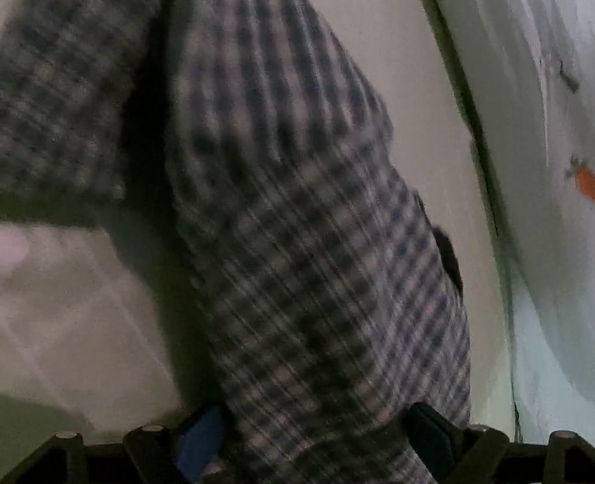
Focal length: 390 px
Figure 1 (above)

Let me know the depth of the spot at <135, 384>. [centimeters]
14.4 cm
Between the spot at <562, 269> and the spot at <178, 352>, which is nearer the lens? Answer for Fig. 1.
the spot at <178, 352>
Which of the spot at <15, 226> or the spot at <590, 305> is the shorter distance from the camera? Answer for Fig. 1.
the spot at <15, 226>
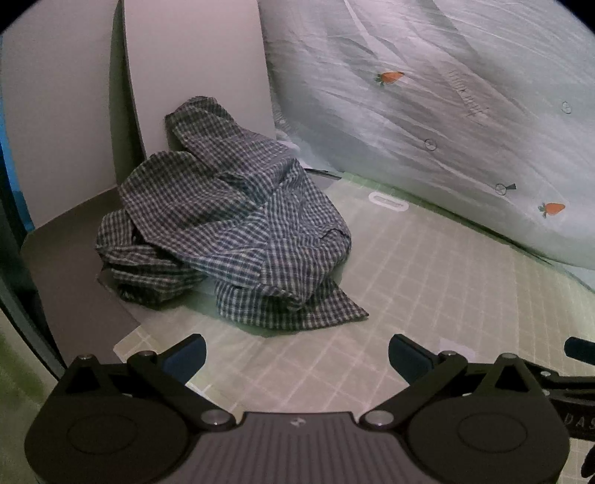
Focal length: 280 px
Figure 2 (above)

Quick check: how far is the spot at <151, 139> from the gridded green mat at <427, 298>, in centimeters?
54.4 cm
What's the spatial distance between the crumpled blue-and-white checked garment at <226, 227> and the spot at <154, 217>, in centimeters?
12.1 cm
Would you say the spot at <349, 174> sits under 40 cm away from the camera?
no
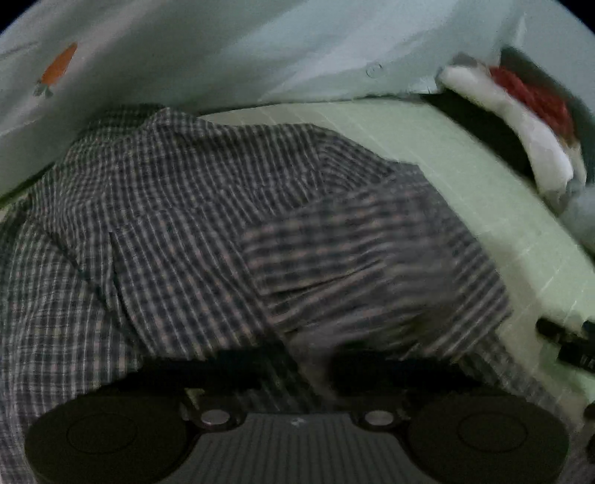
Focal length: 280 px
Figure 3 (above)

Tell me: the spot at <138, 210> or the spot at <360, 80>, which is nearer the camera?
the spot at <138, 210>
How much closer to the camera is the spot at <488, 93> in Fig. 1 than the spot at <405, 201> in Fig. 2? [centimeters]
21.8 cm
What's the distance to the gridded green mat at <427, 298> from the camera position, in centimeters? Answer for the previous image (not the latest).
39.3 cm
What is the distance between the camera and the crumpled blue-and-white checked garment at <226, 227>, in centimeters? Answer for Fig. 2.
39.0 cm
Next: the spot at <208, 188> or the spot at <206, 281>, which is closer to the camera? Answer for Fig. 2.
the spot at <206, 281>
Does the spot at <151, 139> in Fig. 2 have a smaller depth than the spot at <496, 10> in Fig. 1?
no
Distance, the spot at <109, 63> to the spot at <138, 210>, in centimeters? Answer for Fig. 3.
19.4 cm
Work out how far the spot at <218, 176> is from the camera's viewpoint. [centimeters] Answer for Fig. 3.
23.6 cm
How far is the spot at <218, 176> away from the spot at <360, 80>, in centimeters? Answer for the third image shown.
28.8 cm
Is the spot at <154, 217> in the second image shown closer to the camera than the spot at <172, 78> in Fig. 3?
no
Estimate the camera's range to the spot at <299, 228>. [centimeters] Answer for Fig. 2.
43.2 cm
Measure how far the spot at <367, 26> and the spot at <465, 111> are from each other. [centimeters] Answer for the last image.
24.2 cm
